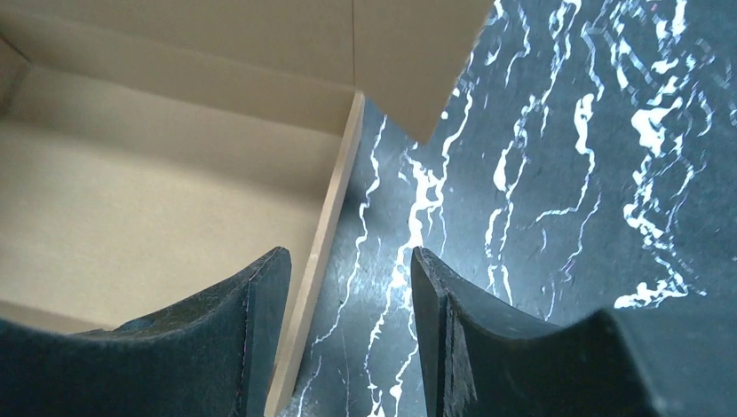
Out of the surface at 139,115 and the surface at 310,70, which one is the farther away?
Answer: The surface at 139,115 is deeper.
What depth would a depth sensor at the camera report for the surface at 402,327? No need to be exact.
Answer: Looks like 25 centimetres.
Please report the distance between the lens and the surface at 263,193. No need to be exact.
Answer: Roughly 27 centimetres from the viewpoint.
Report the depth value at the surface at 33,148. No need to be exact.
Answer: Estimated at 27 centimetres.
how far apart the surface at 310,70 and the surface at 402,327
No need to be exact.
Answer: Looks like 17 centimetres.
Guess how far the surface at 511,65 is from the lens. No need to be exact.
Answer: It's 31 centimetres away.
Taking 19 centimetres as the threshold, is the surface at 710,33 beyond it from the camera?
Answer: yes
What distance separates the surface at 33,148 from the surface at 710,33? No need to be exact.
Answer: ~54 centimetres
